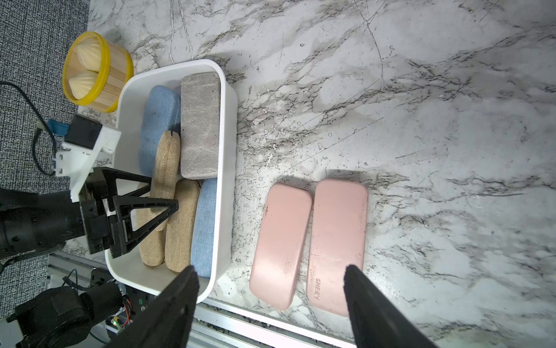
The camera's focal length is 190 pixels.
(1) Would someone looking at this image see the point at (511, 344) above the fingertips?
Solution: no
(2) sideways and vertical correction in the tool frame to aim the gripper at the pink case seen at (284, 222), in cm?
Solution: right 1.8 cm; down 10.7 cm
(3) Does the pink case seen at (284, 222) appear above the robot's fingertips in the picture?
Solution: yes
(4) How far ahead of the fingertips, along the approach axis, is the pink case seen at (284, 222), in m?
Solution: 0.164 m
